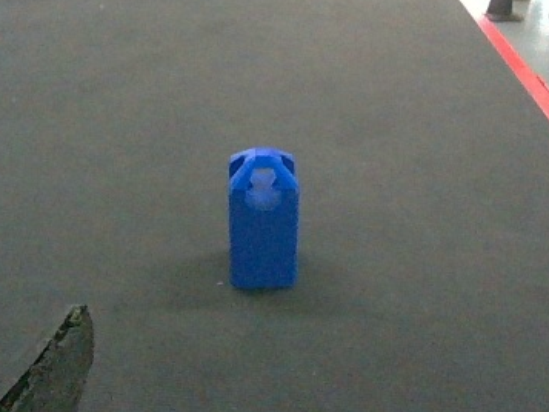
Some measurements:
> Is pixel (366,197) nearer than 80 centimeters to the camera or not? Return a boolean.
true
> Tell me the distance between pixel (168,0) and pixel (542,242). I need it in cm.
81.4
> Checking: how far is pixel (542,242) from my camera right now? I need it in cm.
48.4
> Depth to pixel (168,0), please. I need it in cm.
107.3
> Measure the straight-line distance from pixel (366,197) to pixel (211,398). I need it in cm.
24.2
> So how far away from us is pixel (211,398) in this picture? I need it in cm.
34.9
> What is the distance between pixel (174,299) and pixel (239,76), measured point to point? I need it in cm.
42.5
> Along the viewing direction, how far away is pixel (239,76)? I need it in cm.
77.3
